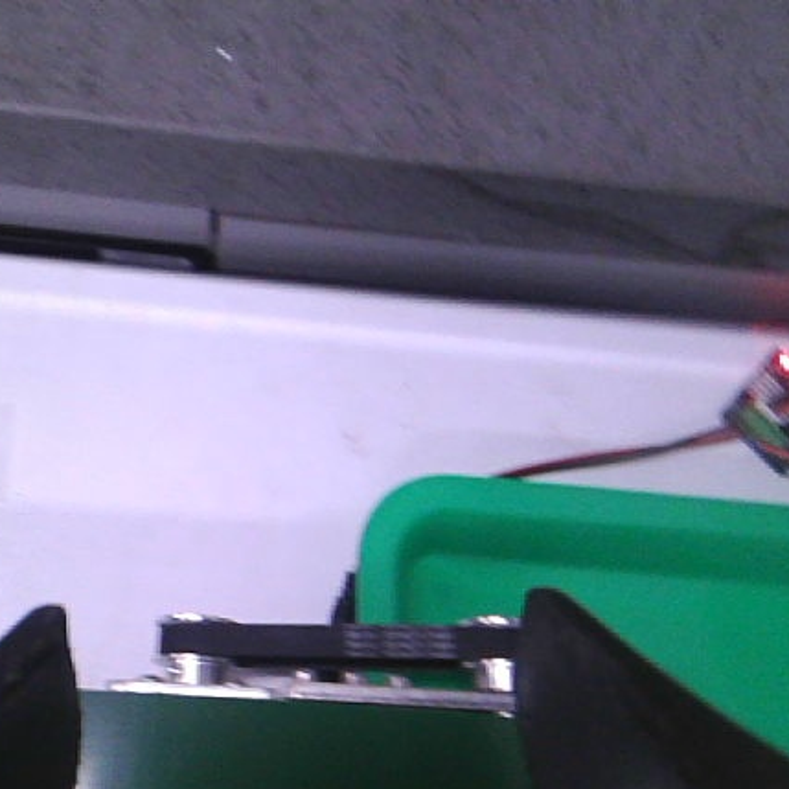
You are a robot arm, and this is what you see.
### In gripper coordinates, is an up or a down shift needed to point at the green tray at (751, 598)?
down

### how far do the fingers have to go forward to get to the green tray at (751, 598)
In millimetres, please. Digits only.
212

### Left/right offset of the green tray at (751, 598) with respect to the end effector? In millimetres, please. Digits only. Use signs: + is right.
175

